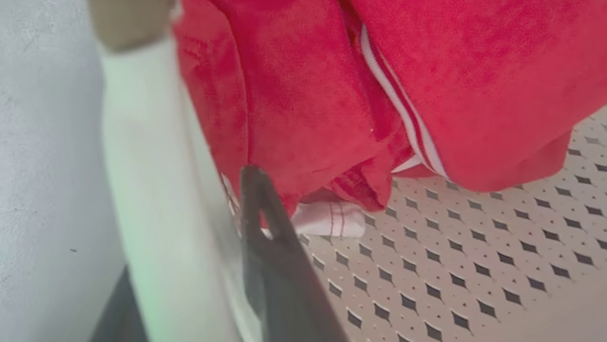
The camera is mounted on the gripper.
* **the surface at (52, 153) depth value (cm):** 27.5
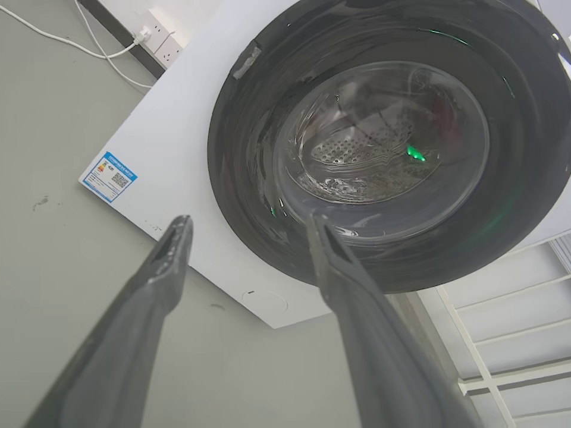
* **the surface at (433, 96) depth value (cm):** 40.3
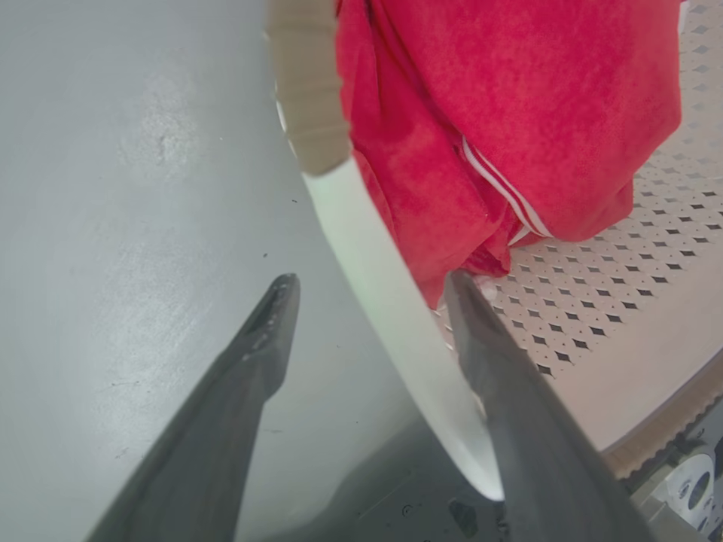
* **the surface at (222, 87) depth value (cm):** 19.0
